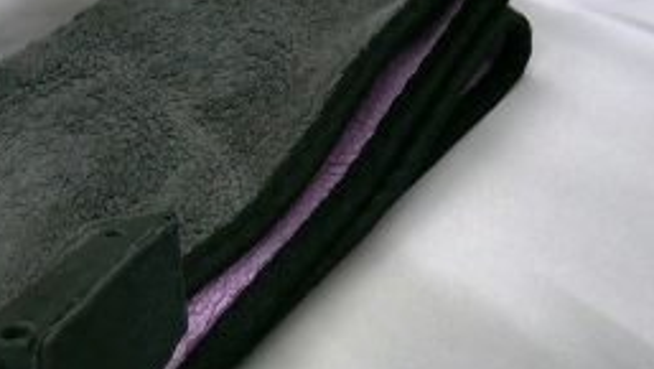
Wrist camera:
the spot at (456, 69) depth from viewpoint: 14.9cm.
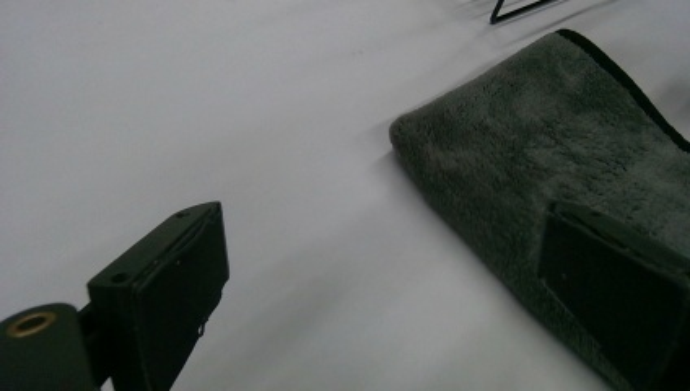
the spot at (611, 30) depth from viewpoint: 30.5cm.
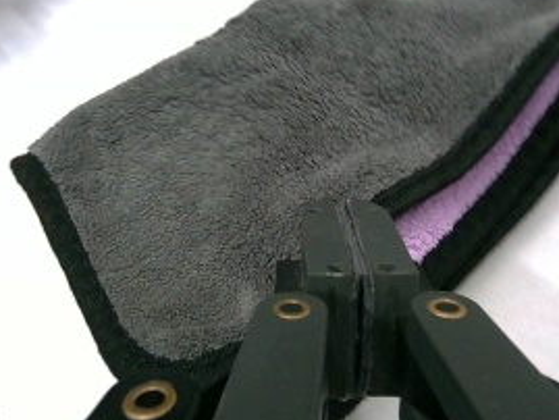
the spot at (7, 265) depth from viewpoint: 19.0cm.
